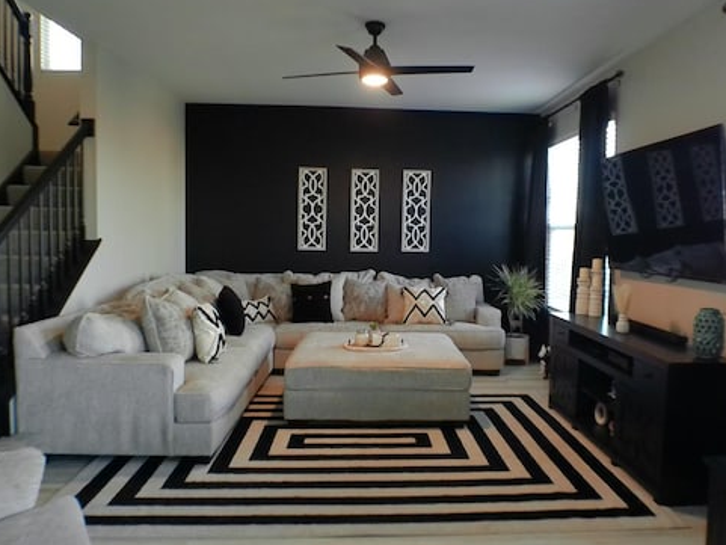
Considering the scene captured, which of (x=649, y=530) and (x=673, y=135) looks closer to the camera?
(x=649, y=530)

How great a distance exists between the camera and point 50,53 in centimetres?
615

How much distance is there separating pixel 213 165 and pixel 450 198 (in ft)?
9.14

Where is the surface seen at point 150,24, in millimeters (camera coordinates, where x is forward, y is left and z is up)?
(3784, 1461, 1714)

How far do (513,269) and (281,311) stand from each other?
9.06 feet

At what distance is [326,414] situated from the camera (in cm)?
372

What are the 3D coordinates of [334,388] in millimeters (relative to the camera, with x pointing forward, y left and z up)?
(3705, 190, -808)

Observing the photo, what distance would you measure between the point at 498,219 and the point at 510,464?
3676mm

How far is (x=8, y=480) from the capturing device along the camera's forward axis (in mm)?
1661

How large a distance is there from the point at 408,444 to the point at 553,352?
1.49 meters

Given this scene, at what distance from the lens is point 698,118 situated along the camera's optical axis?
3141 millimetres

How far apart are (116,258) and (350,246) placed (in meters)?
2.54

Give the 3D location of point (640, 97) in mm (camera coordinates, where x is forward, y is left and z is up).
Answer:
(3794, -2074, 1306)

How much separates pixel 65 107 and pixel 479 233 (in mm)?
4736

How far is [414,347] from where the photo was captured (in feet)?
13.7

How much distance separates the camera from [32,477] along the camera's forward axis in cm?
171

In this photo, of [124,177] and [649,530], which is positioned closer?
[649,530]

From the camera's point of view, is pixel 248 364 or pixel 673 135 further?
pixel 248 364

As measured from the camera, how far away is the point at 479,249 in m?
6.28

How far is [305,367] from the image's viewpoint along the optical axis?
147 inches

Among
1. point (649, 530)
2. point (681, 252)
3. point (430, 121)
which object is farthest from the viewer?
point (430, 121)

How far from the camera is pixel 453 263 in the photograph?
6.30 metres

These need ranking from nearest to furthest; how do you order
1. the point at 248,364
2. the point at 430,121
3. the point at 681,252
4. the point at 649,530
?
the point at 649,530 < the point at 681,252 < the point at 248,364 < the point at 430,121
